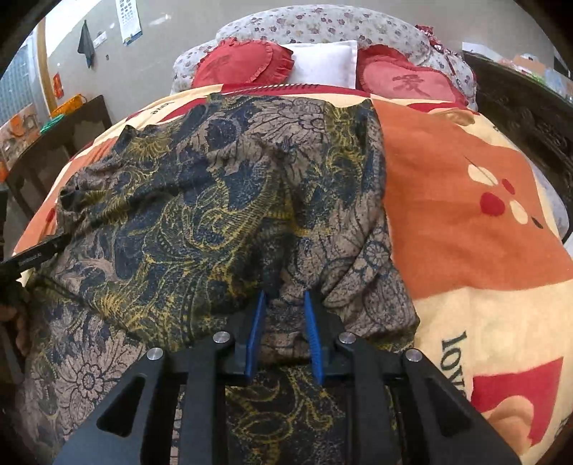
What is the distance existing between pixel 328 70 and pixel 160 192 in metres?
0.67

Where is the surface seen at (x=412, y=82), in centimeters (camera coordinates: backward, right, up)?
(-49.4, 41.0, 51.7)

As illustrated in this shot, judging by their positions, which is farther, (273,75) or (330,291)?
(273,75)

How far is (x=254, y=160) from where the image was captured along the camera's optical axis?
0.464 feet

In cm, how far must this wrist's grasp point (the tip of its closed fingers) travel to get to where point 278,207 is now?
5.6

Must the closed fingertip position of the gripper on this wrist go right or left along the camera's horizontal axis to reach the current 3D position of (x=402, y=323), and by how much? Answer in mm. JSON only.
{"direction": "right", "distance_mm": 57}

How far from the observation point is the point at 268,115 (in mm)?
179

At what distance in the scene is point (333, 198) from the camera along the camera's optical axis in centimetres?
13.8

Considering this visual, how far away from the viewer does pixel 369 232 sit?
115mm

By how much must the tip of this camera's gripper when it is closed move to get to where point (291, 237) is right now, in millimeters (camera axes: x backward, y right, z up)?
(-1, 1, 38)

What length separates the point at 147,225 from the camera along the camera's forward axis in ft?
0.47

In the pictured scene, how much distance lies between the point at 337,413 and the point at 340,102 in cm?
26.8

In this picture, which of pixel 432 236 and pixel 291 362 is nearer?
pixel 291 362

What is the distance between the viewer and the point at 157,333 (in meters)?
0.10

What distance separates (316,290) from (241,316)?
0.04 meters

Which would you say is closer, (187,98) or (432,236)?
(432,236)

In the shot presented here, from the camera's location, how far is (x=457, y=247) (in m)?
0.14

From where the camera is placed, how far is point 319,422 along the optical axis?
0.07m

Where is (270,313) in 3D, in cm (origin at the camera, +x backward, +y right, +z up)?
(-11.2, -0.9, -3.9)

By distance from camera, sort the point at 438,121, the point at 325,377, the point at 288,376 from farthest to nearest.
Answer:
1. the point at 438,121
2. the point at 288,376
3. the point at 325,377

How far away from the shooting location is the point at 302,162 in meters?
0.15

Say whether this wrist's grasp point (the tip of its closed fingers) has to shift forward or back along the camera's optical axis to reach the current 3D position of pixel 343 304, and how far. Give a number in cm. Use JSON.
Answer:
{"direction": "back", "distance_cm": 2.6}

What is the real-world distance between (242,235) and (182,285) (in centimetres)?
4.3

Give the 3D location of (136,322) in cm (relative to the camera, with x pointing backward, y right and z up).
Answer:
(-9.8, -8.7, -4.8)

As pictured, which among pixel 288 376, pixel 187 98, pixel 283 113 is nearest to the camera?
pixel 288 376

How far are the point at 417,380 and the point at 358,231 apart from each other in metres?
0.08

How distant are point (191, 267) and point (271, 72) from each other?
2.086 ft
